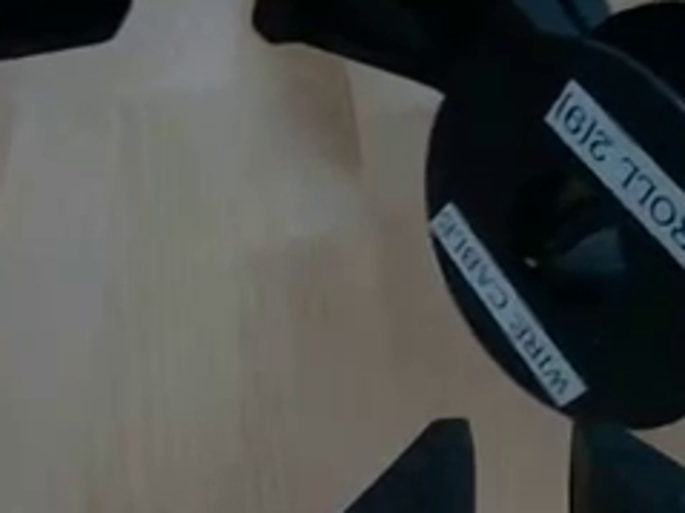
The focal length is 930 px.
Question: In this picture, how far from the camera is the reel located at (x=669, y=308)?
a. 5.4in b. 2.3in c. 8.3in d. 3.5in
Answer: a

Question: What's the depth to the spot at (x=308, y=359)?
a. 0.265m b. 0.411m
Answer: a

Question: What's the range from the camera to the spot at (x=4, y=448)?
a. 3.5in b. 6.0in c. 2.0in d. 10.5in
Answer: d

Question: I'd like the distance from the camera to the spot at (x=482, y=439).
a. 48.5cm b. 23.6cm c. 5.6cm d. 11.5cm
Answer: b

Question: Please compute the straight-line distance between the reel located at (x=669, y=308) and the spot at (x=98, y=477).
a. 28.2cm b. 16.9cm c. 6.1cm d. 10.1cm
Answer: b

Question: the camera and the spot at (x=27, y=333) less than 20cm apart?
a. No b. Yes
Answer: a

